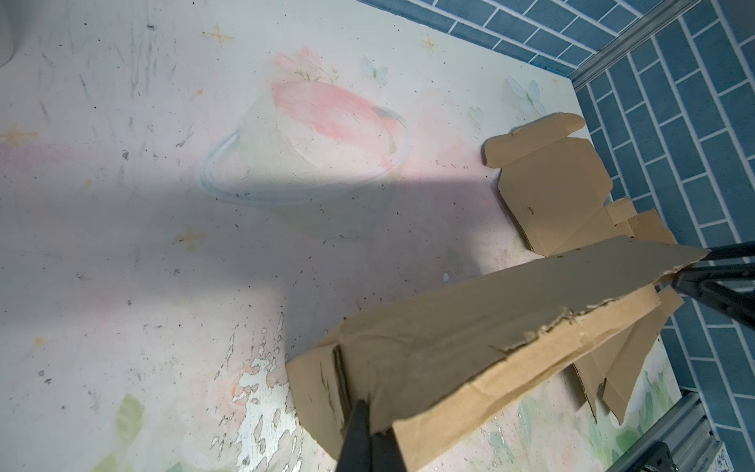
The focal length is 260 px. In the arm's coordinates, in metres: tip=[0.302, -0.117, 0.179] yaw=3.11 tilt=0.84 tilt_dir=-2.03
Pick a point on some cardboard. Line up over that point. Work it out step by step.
Cardboard: at (520, 341)
Going straight down, the gripper lands at: (345, 401)
Error right in the picture ~ 0.048 m
Error up in the picture ~ 0.022 m
Picture right, in the arm's axes = (cos(yaw), sin(yaw)) = (cos(3.11), sin(3.11)) = (-1.000, 0.032)
Picture up, in the arm's axes = (-sin(yaw), cos(yaw)) = (-0.032, -1.000)
Move = error right * picture right + error up * picture up = 0.048 * (-1.000, 0.032) + 0.022 * (-0.032, -1.000) = (-0.049, -0.020) m
Target = tip + move = (0.302, -0.117) + (-0.049, -0.020) = (0.253, -0.137) m
Distance to move = sqrt((-0.049)**2 + (-0.020)**2) = 0.053 m
Lined up before the move (within 0.02 m)? 0.053 >= 0.02, so no
